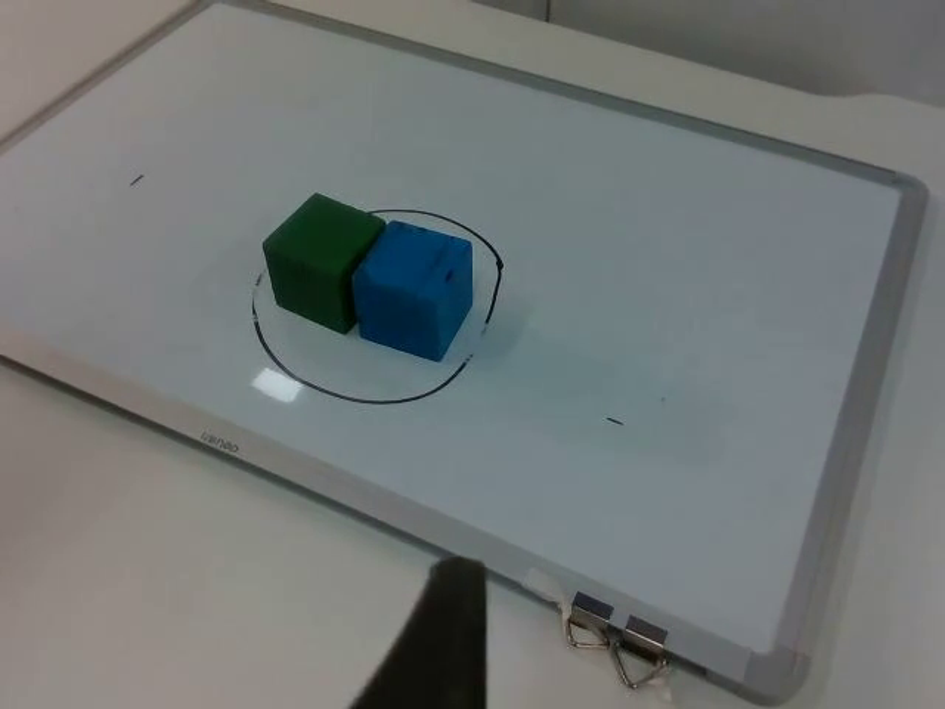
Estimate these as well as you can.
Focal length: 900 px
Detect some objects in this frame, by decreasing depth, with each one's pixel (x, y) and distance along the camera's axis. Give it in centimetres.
whiteboard: [637, 406]; 47.9 cm
green cube: [312, 259]; 47.8 cm
blue cube: [412, 291]; 46.2 cm

